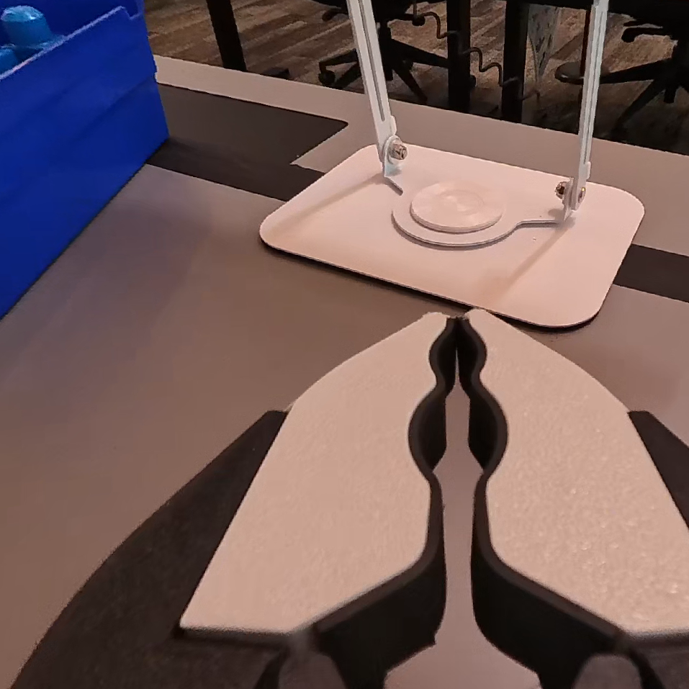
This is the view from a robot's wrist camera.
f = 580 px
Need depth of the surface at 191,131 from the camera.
54.0 centimetres.
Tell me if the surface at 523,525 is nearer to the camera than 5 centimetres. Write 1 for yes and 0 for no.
0
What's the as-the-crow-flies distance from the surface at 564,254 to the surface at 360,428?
28.8 centimetres.
